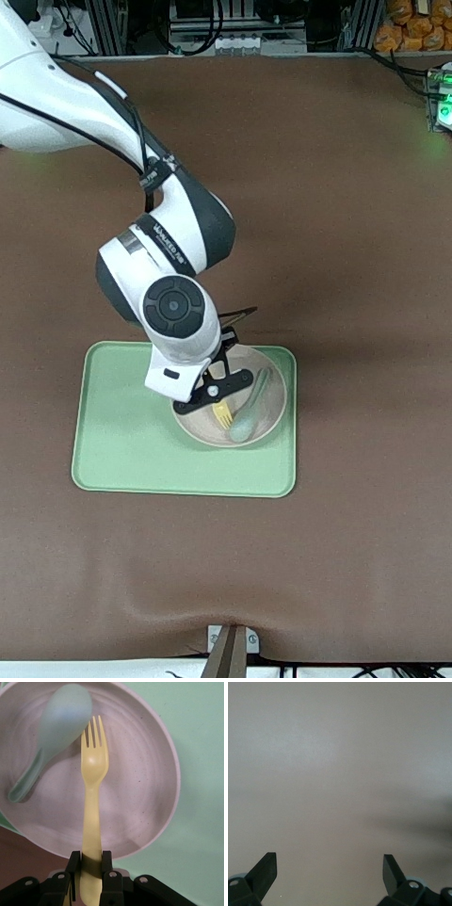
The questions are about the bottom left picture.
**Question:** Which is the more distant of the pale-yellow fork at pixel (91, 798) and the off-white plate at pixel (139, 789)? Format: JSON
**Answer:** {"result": "off-white plate"}

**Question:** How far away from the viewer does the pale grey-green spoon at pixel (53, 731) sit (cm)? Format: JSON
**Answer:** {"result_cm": 17.0}

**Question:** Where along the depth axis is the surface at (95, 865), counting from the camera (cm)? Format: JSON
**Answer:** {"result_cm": 15.6}

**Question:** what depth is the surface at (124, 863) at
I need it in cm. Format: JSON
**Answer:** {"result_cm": 24.0}

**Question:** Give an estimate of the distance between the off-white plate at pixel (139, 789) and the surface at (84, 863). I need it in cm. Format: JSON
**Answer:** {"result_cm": 10.2}

